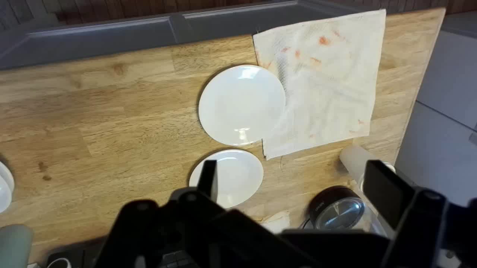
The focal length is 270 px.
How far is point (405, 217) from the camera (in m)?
0.094
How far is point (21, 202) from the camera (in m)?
0.518
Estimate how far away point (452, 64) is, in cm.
118.2
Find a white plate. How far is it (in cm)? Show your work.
Location: (242, 98)
Edges: (217, 140), (265, 68)
Apparent span = √((265 − 217)² + (140 − 68)²) = 87 px
Actual span ≈ 16.9 cm
Depth = focal length × actual span ÷ apparent span = 270 × 16.9 ÷ 87 = 52.4 cm
